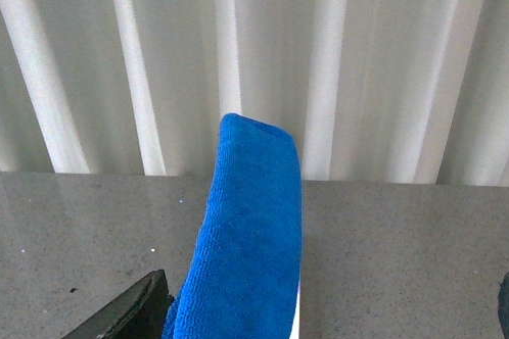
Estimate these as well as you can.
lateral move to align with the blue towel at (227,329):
left 5.0 centimeters
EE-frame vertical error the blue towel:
down 13.1 centimeters
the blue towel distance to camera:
26.0 centimeters
